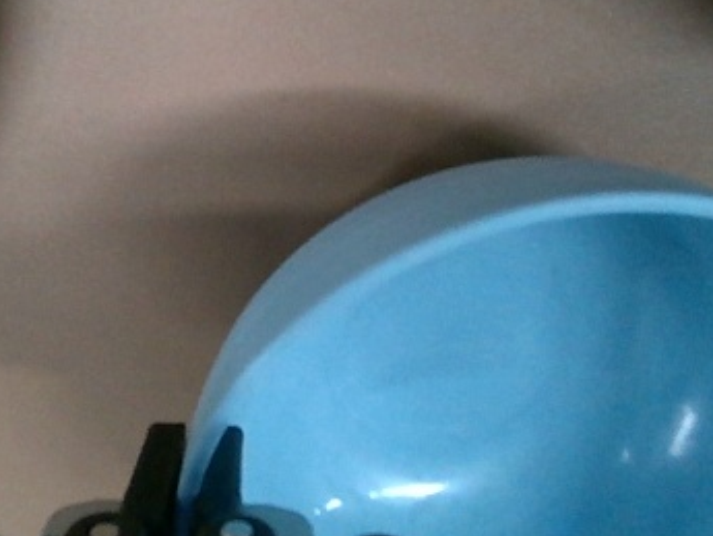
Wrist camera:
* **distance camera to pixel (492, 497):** 7.9 inches
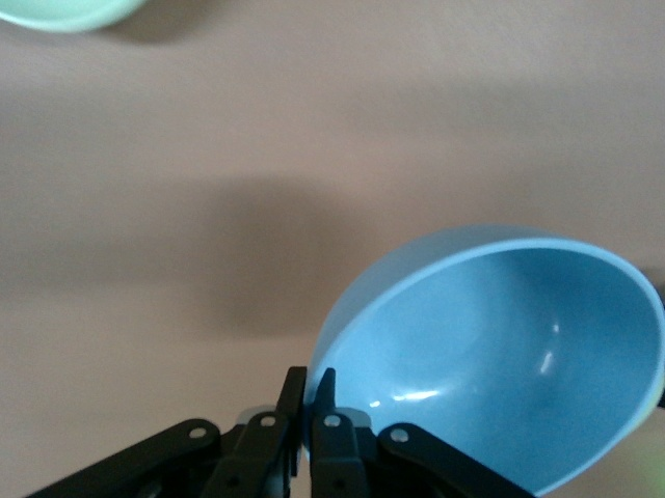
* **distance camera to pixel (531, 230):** 5.0 inches
